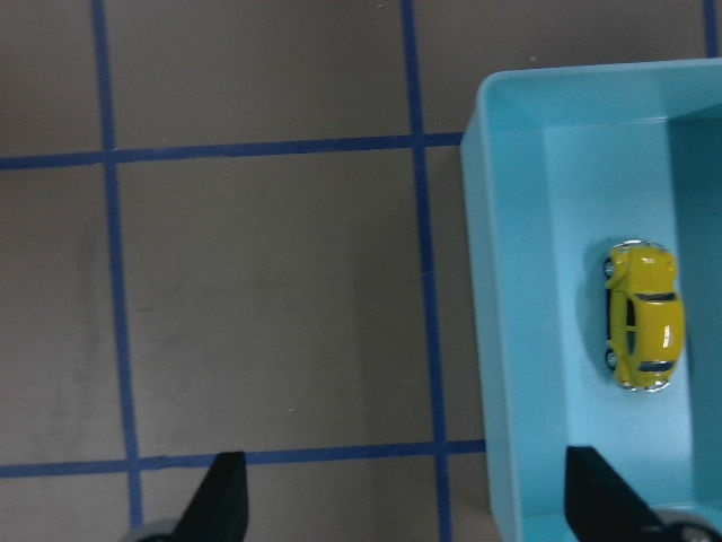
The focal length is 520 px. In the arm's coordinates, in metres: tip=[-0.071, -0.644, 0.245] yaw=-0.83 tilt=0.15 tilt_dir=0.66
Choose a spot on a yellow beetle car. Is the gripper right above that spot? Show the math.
Yellow beetle car: pixel (645, 311)
Going straight down, the gripper lands at: (377, 364)
Gap right in the image ≈ 0.189 m
Gap up in the image ≈ 0.039 m
Image right, in the arm's axes = (cos(yaw), sin(yaw)) = (cos(-0.83), sin(-0.83)) = (0.675, -0.738)
Image up, in the arm's axes = (-sin(yaw), cos(yaw)) = (0.738, 0.675)
Move = gap right * image right + gap up * image up = 0.189 * (0.675, -0.738) + 0.039 * (0.738, 0.675) = (0.156, -0.113) m
Target = tip + move = (-0.071, -0.644) + (0.156, -0.113) = (0.085, -0.757) m
Distance to move = sqrt(0.156^2 + (-0.113)^2) = 0.193 m
Lined up (within 0.02 m)? 0.193 >= 0.02, so no
